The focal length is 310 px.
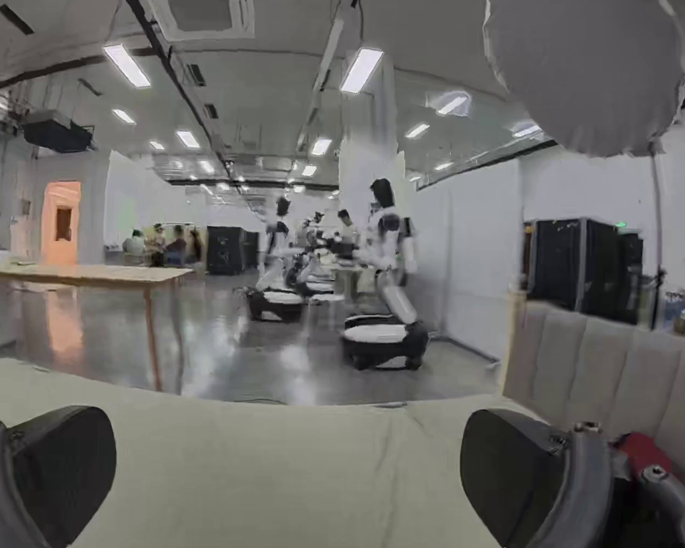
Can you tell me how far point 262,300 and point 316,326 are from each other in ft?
2.420

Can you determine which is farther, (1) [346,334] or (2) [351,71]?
(2) [351,71]

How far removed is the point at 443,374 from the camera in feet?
7.821

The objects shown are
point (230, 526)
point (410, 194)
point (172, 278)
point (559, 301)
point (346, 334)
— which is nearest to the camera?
point (230, 526)

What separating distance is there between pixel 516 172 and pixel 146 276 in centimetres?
292.1

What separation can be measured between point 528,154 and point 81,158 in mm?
11010

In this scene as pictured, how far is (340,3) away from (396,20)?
74.67 inches

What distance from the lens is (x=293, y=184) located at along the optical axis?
8576mm

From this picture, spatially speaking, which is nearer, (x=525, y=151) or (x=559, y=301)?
(x=559, y=301)

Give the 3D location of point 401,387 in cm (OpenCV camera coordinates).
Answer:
(45.1, 81.8, 214.4)

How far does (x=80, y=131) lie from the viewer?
4.505 meters

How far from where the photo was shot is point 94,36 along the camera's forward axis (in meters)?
3.277

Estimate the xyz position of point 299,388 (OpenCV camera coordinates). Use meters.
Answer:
(-0.282, 0.803, 2.042)

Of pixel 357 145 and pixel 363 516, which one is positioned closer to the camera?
pixel 363 516

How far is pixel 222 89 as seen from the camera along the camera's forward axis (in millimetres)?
6550

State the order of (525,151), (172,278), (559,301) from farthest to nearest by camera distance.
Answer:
(525,151) > (559,301) > (172,278)

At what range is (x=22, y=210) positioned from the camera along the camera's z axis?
4308 mm

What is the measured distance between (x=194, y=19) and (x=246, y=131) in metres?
6.630

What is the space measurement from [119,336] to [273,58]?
6.171 meters

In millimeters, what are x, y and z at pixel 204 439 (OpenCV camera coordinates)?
(-330, 425, 651)

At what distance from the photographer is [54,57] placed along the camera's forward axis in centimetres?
331.9

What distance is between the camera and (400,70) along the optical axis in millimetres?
5923

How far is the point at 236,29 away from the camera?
7.918 feet
